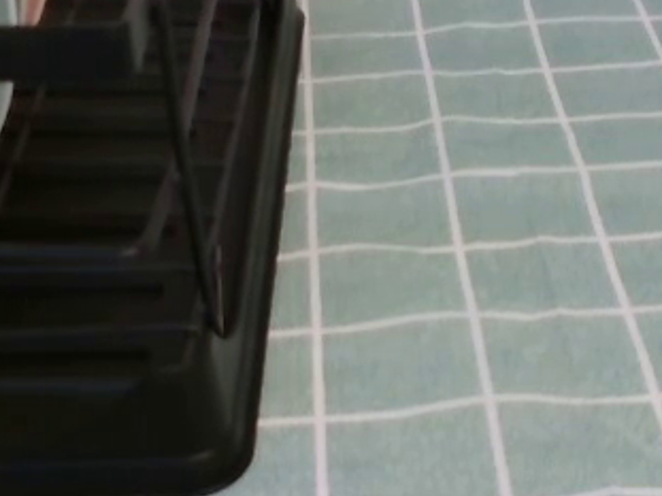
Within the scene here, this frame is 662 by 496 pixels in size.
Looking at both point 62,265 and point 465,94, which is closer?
point 62,265

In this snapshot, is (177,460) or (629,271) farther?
(629,271)

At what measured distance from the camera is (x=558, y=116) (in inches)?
20.05

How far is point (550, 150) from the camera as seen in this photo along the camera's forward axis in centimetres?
49.1

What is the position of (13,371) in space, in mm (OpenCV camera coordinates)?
(-89, 35, 368)

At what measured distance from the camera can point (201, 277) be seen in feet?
1.158

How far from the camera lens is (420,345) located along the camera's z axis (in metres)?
0.405

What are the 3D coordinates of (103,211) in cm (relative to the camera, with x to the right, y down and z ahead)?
(-7.6, -1.2, 44.0)

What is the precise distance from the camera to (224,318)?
373 millimetres

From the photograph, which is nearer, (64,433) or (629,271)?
(64,433)

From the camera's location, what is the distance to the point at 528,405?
38.3 centimetres

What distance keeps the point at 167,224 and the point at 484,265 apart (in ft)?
0.352

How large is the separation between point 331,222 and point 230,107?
57 millimetres

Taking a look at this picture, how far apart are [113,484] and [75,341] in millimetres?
43

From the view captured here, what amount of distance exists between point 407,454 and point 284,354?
5.8 cm

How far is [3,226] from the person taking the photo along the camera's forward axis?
0.434m

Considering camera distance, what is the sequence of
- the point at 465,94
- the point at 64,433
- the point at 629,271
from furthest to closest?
the point at 465,94 > the point at 629,271 > the point at 64,433

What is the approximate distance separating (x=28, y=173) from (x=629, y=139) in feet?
0.730

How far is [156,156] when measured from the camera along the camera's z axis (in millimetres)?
464

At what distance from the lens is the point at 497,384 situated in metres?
0.390

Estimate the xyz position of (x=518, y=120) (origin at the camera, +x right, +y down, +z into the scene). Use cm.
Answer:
(7.4, -5.0, 50.9)

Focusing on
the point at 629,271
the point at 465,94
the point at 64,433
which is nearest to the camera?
the point at 64,433
